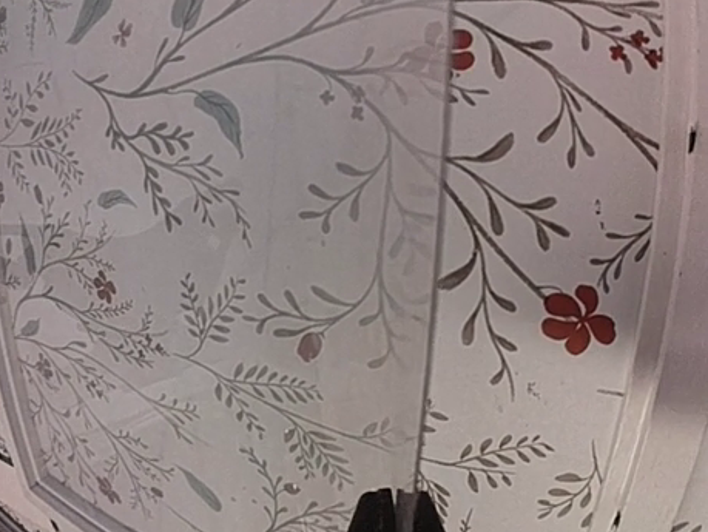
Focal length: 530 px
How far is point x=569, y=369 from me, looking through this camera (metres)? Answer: Around 0.127 metres.
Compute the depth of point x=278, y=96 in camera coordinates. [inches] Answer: Around 5.8 inches.
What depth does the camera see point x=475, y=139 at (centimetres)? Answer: Around 12.5 centimetres.
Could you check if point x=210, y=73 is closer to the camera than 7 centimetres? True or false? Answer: False.
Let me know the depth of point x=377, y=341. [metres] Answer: Around 0.150 metres.
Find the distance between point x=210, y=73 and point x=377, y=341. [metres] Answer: Around 0.099 metres.
